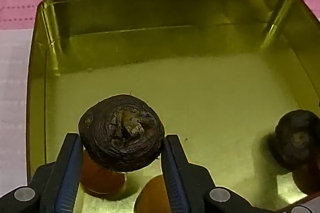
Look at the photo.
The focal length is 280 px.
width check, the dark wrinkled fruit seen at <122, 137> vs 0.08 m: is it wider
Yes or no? no
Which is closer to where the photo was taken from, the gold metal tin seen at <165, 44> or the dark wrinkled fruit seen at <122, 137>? the dark wrinkled fruit
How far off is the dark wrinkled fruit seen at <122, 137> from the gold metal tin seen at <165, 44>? approx. 0.144 m
